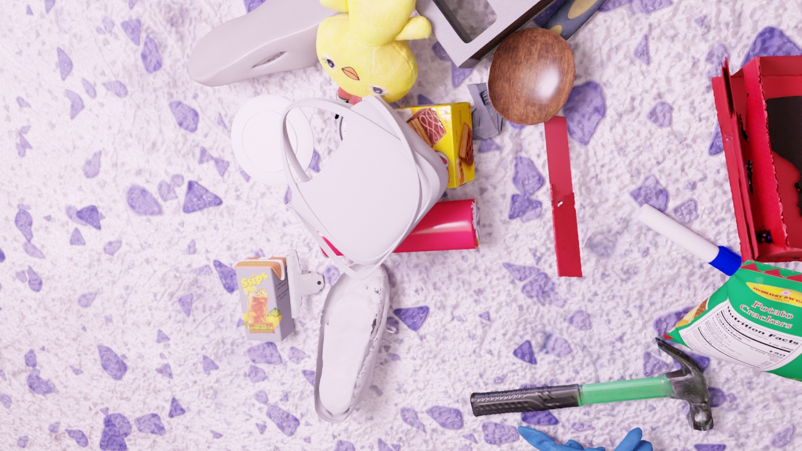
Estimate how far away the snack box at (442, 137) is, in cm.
75.1
